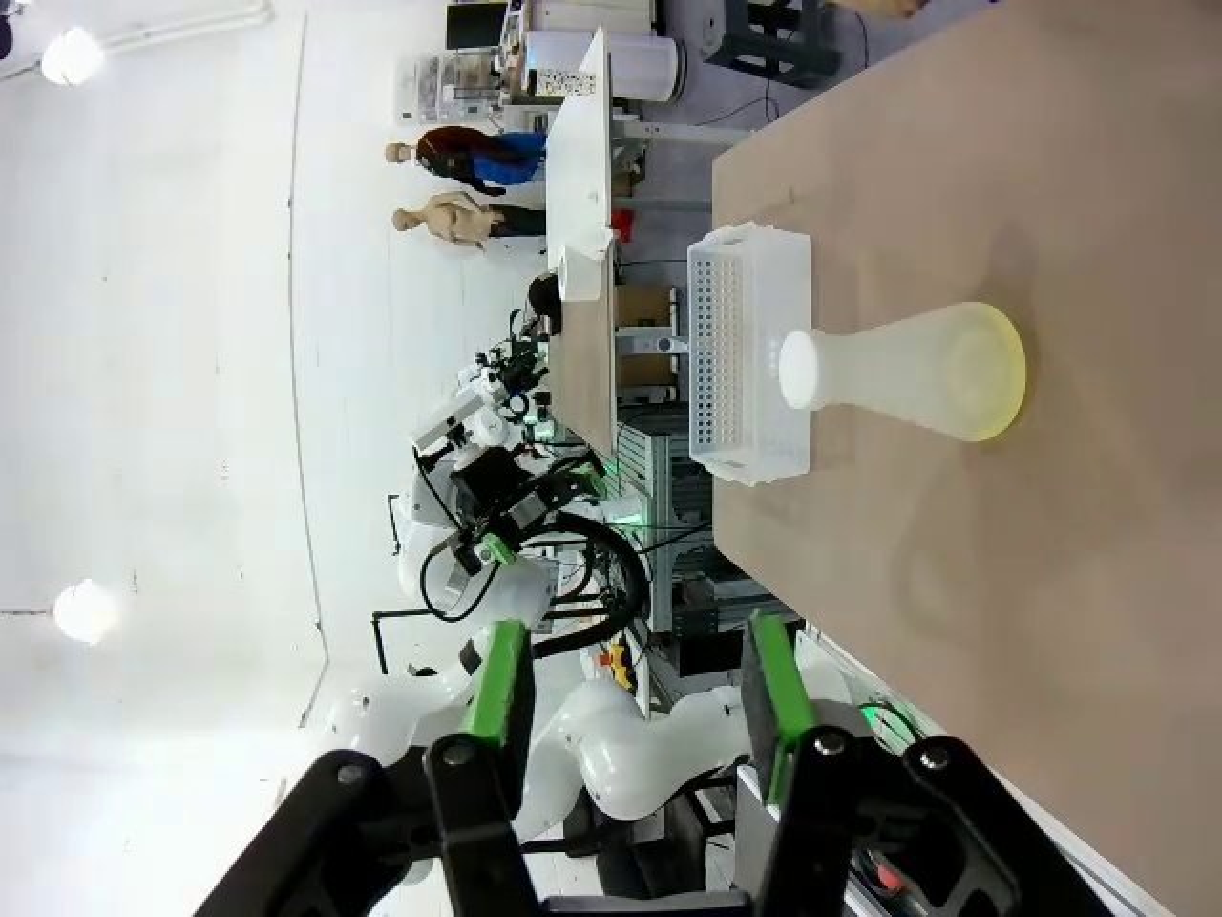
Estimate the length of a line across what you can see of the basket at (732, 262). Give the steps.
Actual size ~ 28.6 cm
Edges: (749, 224), (749, 484)
Size in the image = 484 - 224 = 260 px
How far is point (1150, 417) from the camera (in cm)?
32.5
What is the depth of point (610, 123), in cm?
164.8
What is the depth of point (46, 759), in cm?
268.7
